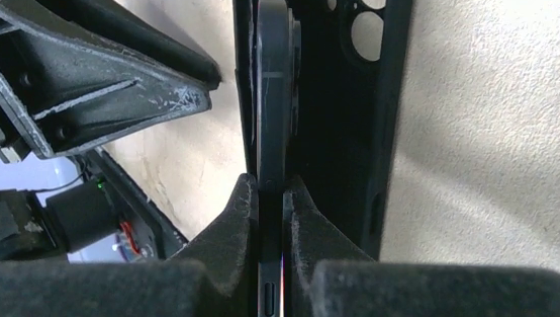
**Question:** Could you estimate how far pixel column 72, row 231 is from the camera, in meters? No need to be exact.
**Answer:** 0.43

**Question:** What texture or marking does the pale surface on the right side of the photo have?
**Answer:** The pale surface has a fine, speckled, grainy texture.

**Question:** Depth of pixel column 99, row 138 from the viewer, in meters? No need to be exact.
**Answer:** 0.21

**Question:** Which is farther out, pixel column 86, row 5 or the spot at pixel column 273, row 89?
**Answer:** pixel column 86, row 5

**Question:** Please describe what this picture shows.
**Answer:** The picture shows a close view of dark gripper fingers at the bottom edge around a long, narrow, glossy black object, with a flat black piece beside it on a pale speckled surface and a black angular structure at the left.

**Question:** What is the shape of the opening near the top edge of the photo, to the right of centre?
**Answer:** Rounded, roughly oval

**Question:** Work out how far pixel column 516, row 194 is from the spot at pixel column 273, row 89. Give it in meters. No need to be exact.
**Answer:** 0.08

